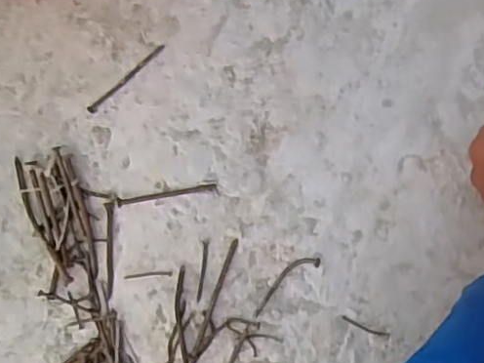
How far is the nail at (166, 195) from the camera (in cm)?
45.3
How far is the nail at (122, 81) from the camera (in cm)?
44.5
